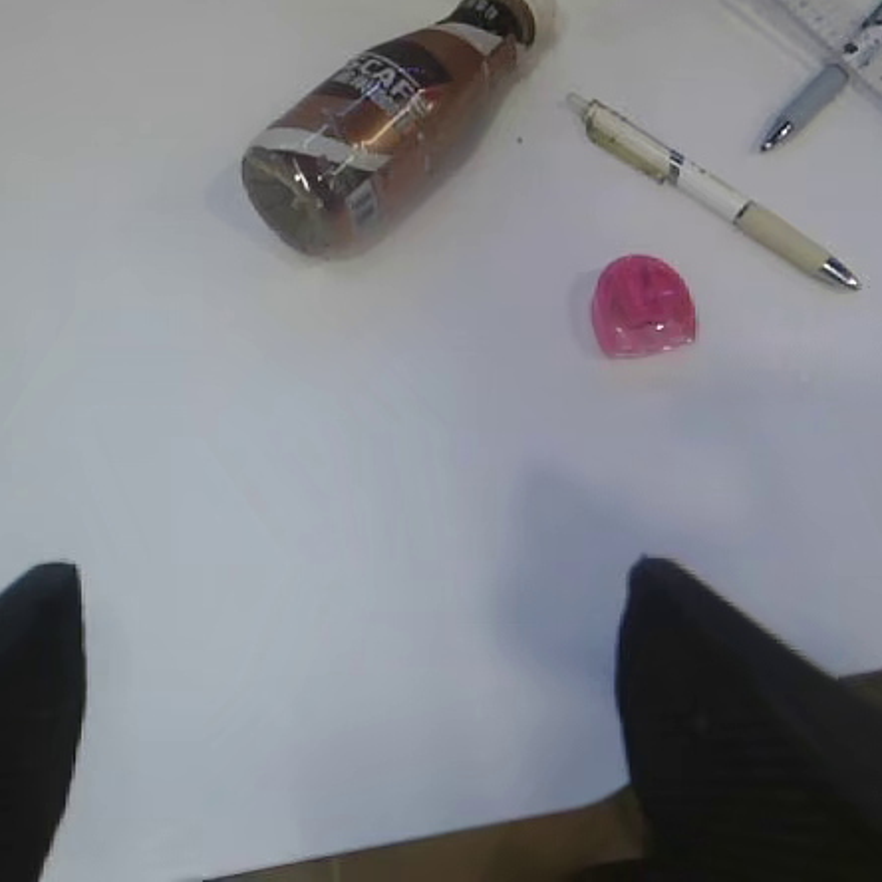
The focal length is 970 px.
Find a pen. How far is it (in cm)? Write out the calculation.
Pixel: (610, 132)
Edges: (568, 104), (856, 289)
Span in pixels = √((856 − 568)² + (289 − 104)²) = 342 px
Real span ≈ 14.9 cm
Distance = focal length × real span ÷ span in pixels = 970 × 14.9 ÷ 342 = 42.3 cm
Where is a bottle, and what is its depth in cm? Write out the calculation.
Pixel: (358, 147)
Edges: (363, 51), (449, 155)
Span in pixels = √((449 − 363)² + (155 − 51)²) = 135 px
Real span ≈ 5.7 cm
Distance = focal length × real span ÷ span in pixels = 970 × 5.7 ÷ 135 = 41.0 cm
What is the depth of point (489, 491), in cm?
38.0
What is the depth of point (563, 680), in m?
0.348
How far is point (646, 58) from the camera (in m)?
0.467
